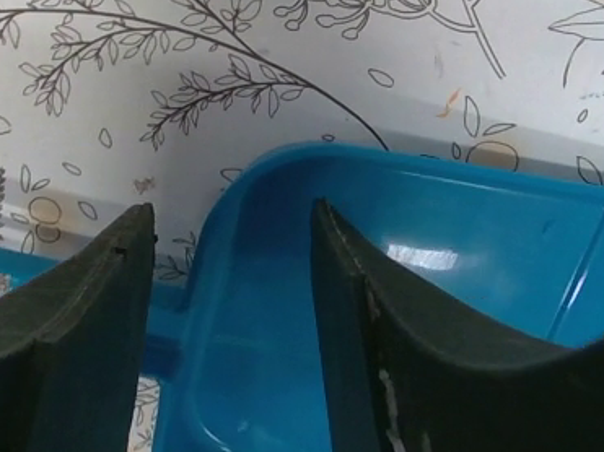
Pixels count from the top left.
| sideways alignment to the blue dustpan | right: 79 mm |
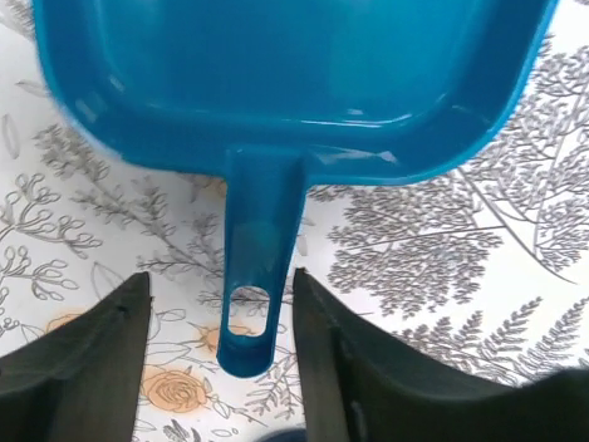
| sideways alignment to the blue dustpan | right: 15 mm |
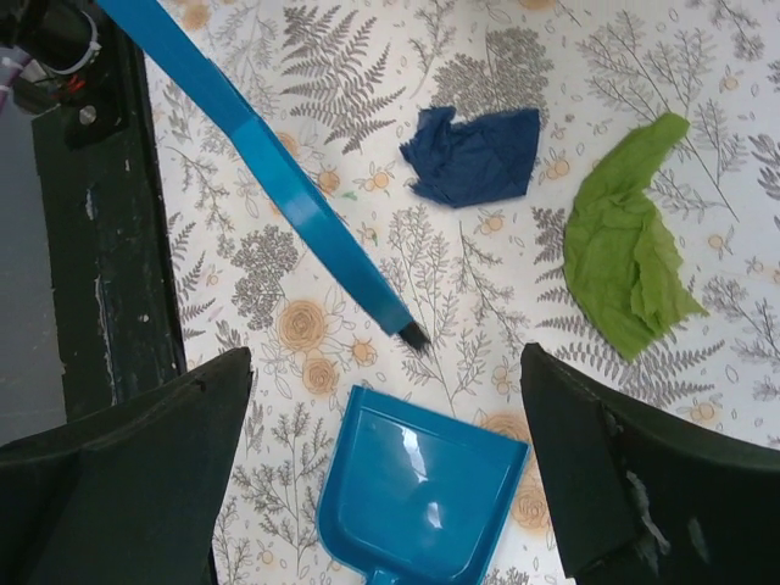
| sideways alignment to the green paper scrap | right: 150 mm |
